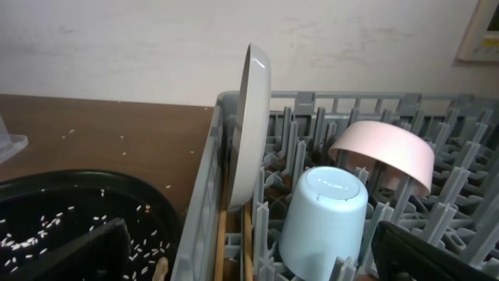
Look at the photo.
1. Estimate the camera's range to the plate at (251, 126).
17.8 cm
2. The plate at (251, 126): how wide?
1.9 cm
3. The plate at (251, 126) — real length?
12.6 cm
